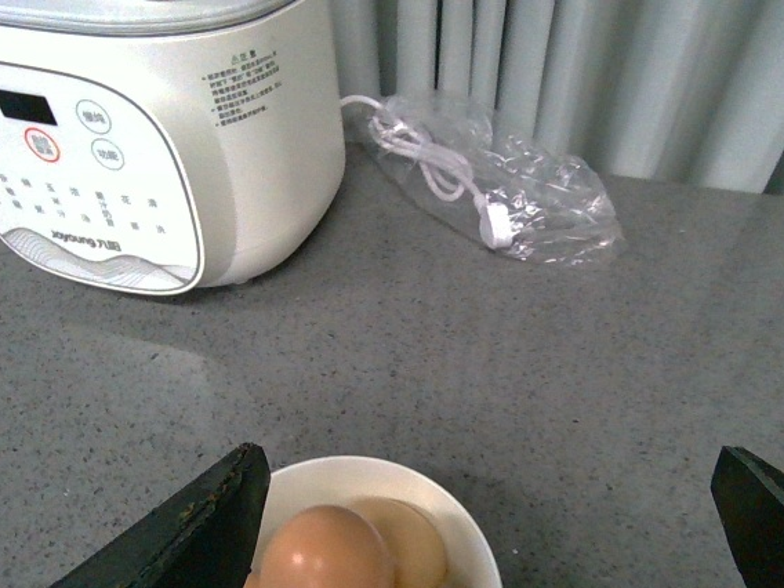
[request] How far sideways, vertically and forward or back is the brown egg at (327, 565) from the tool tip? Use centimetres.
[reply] left 4.0 centimetres, down 7.2 centimetres, forward 3.2 centimetres
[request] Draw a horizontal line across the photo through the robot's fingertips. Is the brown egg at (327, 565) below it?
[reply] yes
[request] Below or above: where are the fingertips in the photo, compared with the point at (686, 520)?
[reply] above
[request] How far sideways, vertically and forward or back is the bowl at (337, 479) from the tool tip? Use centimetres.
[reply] left 4.9 centimetres, down 9.8 centimetres, forward 9.5 centimetres
